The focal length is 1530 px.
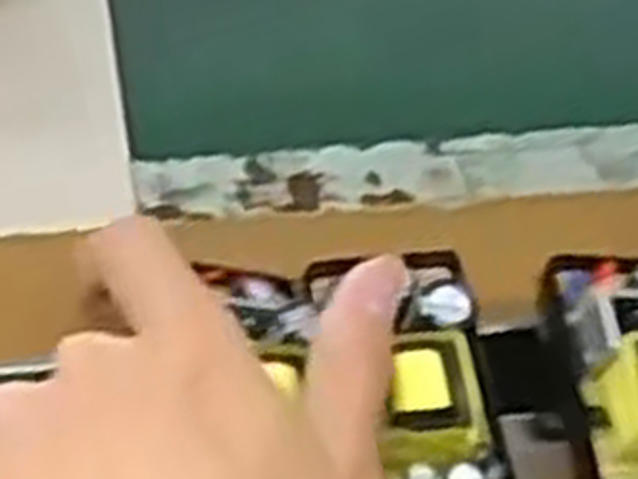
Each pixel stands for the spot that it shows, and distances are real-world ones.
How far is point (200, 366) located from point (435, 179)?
8.88 inches

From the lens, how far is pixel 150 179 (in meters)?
0.545

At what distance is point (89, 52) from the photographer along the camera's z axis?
0.575 metres

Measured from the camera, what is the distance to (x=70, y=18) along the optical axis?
1.909 feet

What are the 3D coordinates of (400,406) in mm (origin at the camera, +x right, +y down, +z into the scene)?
(20, 43, 399)

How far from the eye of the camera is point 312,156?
561 millimetres

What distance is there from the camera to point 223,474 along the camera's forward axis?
33.0cm

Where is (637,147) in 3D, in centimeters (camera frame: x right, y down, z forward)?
(11.6, -3.4, 57.8)

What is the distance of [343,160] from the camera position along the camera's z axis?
1.838 ft

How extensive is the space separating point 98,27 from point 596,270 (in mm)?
234

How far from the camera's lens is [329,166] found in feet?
1.833

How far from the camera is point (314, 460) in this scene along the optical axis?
0.353 metres

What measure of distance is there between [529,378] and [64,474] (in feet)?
0.614

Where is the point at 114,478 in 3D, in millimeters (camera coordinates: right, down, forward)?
(-43, 50, 320)

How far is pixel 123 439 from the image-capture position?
326 mm
